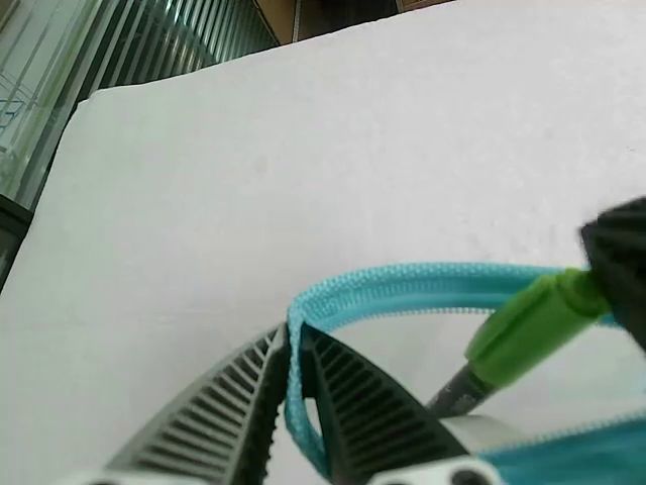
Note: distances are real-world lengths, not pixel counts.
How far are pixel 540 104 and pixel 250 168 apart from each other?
0.738 feet

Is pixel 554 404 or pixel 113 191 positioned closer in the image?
pixel 554 404

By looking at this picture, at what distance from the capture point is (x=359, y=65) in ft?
1.265

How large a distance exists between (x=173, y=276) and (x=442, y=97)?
0.254 meters

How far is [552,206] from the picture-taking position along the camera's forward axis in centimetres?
29.3

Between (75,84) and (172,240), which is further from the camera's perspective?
(75,84)

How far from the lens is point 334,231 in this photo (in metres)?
0.337

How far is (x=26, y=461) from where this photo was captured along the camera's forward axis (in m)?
0.352

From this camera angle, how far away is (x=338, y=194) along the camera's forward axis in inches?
13.69

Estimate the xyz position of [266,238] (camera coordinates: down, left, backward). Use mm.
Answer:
(-3, 44, -354)

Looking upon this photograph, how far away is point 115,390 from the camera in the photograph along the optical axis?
348 millimetres

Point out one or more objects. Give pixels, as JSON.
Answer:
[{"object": "clear pouch", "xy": [403, 287]}, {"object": "green-capped marker", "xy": [530, 322]}]

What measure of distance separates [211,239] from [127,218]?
94 mm

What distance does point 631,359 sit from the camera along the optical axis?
0.807 ft

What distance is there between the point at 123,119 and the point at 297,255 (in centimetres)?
25.3

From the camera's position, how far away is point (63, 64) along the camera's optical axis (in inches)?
23.38

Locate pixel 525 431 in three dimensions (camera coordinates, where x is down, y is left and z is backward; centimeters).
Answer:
(10.4, -11.1, -25.2)
